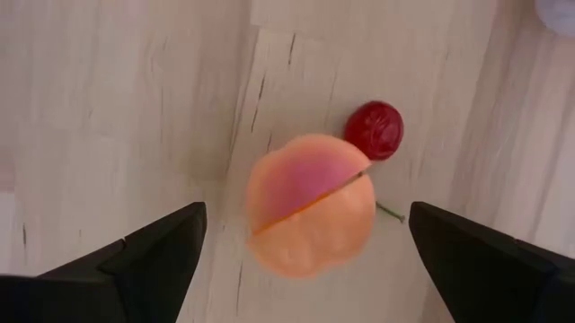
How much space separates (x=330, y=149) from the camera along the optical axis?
0.353ft

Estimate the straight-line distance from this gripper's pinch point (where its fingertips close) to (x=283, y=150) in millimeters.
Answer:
27

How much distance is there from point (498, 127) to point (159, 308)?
0.555ft

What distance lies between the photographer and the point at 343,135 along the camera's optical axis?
0.462ft

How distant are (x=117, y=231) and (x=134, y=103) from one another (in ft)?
0.198

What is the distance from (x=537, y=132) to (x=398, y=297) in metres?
0.113

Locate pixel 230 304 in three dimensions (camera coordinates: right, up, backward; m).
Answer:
(-0.028, -0.071, -0.145)

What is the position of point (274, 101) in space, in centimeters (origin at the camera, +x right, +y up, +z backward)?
(-0.5, 2.9, -13.6)

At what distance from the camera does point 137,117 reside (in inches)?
5.19

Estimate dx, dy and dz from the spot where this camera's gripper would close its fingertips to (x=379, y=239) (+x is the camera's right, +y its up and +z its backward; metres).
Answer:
(0.037, -0.020, -0.039)

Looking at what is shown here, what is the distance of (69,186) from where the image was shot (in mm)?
132

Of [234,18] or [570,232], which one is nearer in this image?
[234,18]

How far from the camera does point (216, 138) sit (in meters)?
0.136

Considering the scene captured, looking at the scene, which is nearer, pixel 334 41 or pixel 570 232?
pixel 334 41

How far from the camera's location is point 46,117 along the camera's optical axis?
0.422ft

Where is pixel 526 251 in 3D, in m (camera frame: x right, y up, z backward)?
(0.057, -0.021, -0.068)

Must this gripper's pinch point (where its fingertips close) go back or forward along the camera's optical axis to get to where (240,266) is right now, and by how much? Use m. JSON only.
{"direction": "forward", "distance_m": 0.034}

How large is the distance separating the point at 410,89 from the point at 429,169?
0.136ft

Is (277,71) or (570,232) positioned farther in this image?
(570,232)

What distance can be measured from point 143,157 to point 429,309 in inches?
6.56

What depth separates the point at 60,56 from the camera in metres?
0.127

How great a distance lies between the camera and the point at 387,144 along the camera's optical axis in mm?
124

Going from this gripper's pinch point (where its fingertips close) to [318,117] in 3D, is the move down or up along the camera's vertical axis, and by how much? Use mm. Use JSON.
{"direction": "up", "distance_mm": 41}

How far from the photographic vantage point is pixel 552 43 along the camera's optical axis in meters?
0.146

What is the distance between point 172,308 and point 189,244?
18 millimetres
